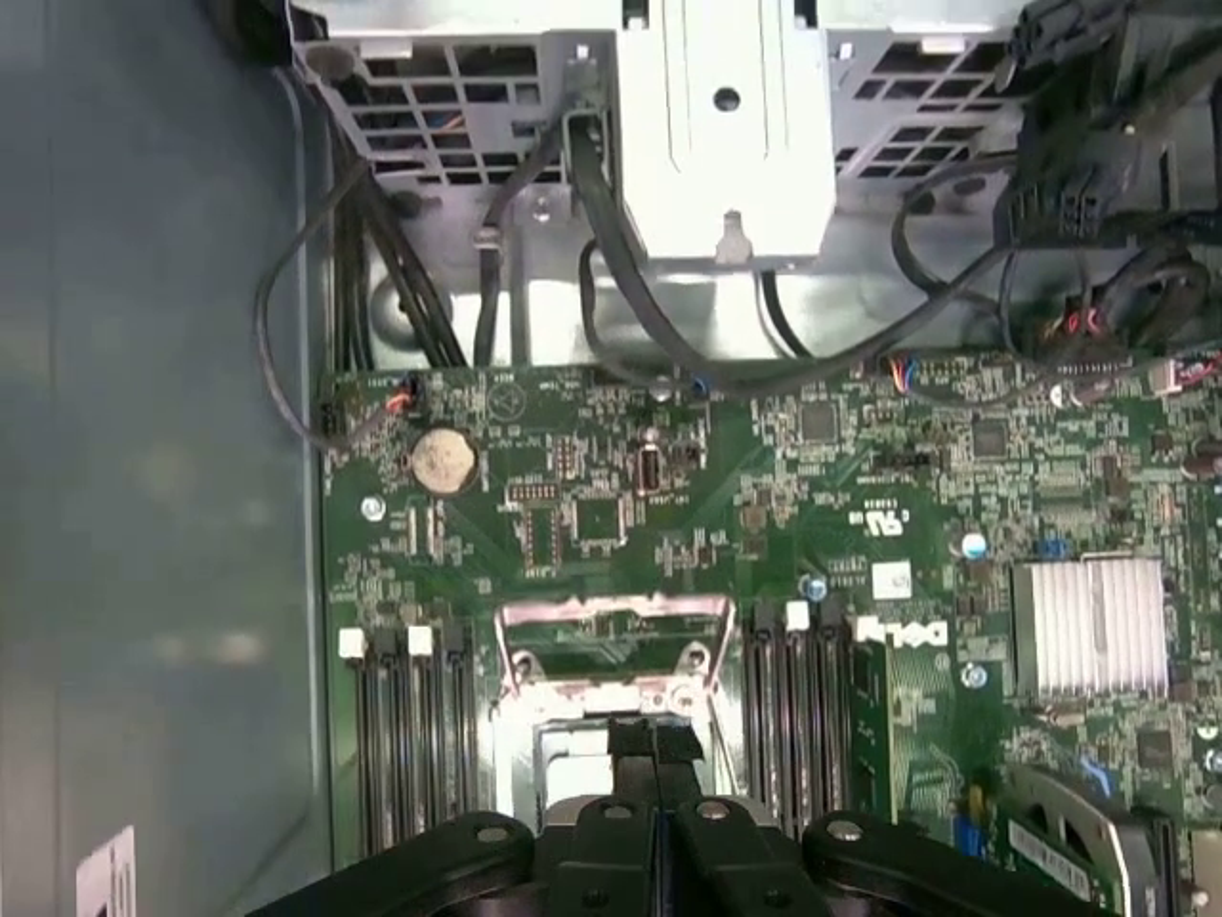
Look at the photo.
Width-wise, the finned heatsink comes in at 1.9 in.
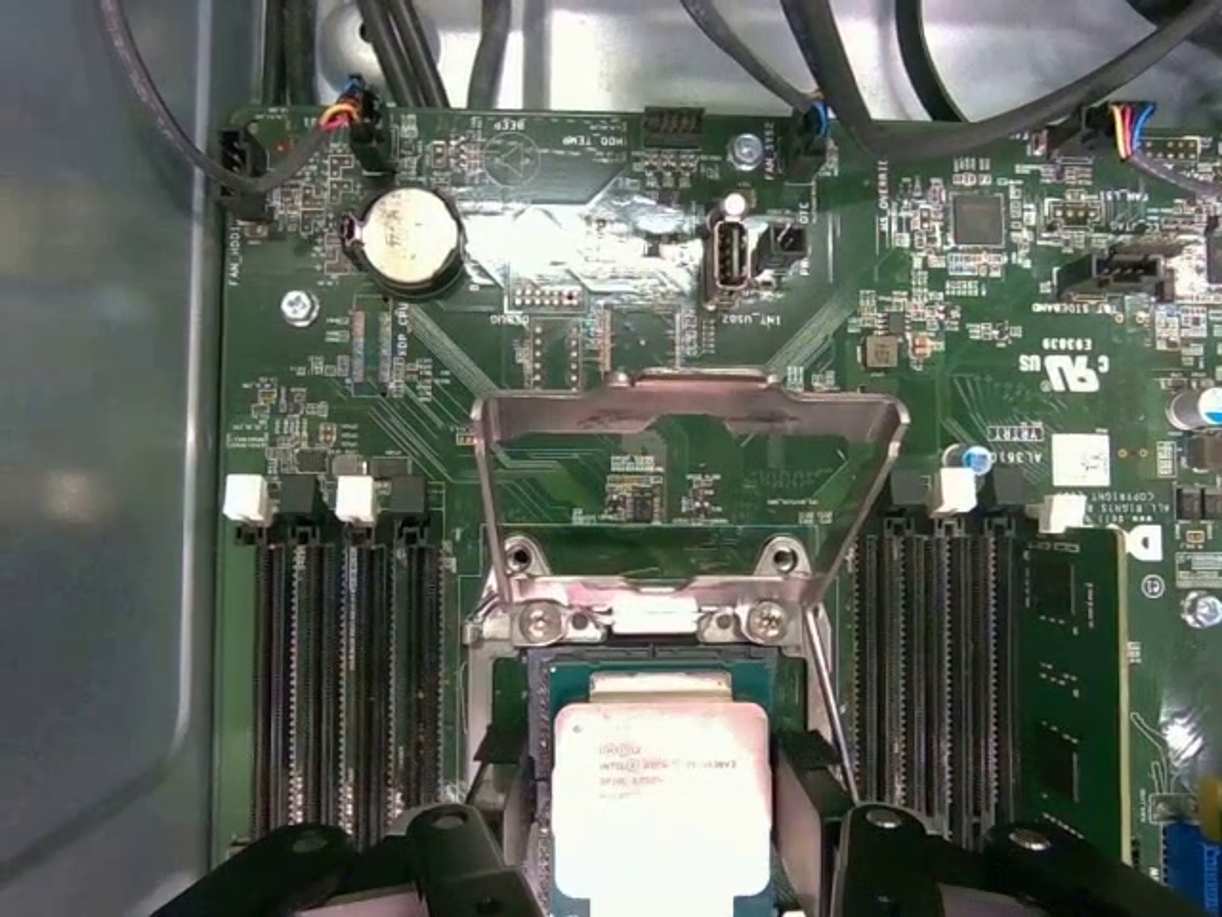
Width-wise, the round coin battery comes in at 0.9 in.
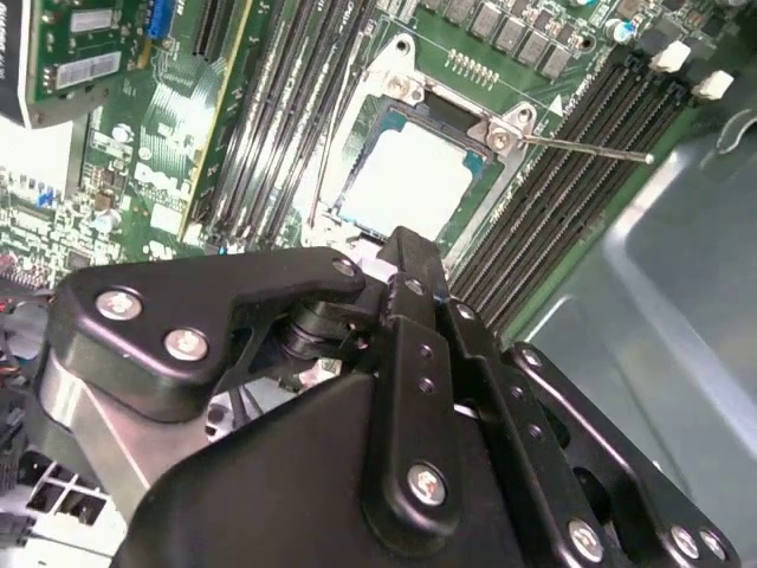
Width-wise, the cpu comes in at 1.8 in.
